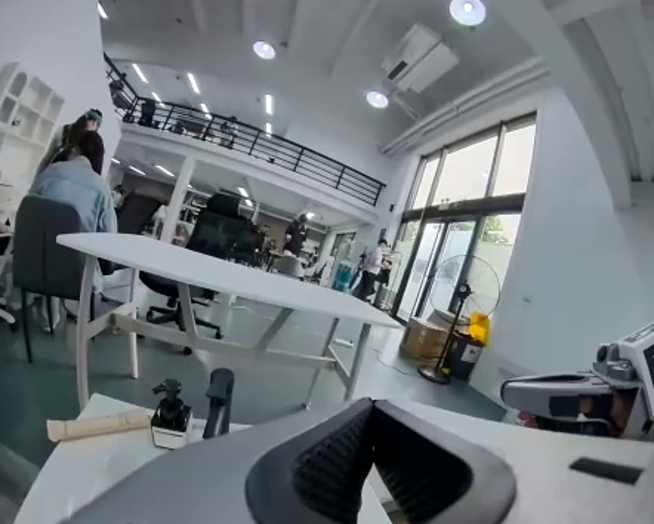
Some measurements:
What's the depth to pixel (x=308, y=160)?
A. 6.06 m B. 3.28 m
A.
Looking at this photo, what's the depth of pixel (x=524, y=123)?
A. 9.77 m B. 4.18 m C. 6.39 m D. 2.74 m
D.
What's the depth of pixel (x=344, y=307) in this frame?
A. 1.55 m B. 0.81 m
B.
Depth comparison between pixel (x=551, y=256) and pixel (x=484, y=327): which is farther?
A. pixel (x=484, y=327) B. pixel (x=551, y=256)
A.
